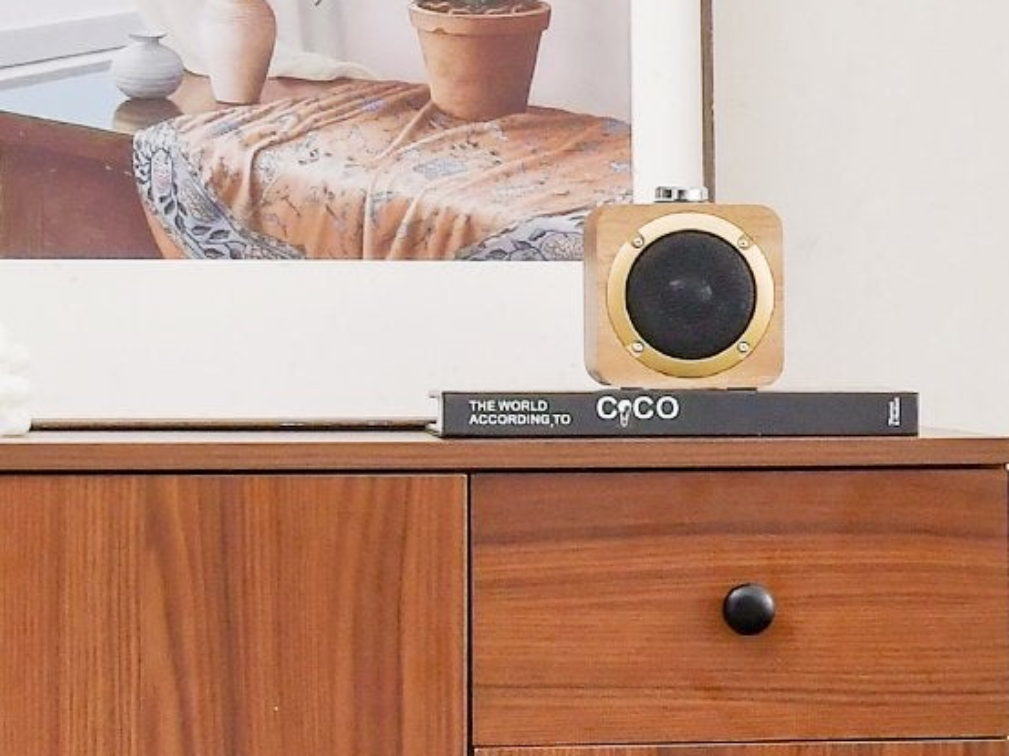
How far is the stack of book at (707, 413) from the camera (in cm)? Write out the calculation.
Edge pixels: (439, 413), (919, 413)
Actual size ~ 28.6 cm
Size in the image = 919 - 439 = 480 px
Focal length ~ 8110 px
Depth = focal length * actual size / size in the image = 8110 * 28.6 / 480 = 483.2 cm
